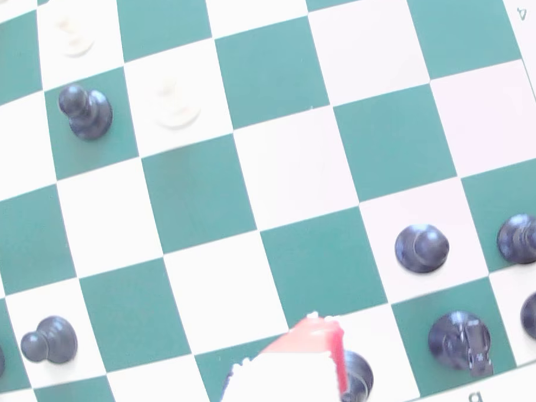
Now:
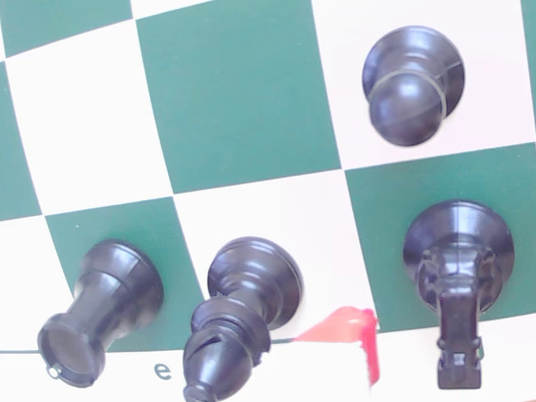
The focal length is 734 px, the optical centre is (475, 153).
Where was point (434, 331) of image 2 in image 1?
[452, 394]
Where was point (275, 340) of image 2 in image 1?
out of view
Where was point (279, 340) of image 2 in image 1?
out of view
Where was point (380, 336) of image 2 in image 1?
out of view
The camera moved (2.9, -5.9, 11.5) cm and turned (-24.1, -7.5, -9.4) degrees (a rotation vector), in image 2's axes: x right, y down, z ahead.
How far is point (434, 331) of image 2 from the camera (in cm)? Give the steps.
Match in image 1: (452, 394)
Lens distortion: too large to triangulate
Estimated depth ≈ 14.7 cm
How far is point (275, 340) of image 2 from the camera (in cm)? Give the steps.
Match in image 1: out of view, so can't triangulate
Estimated depth ≈ 14.6 cm
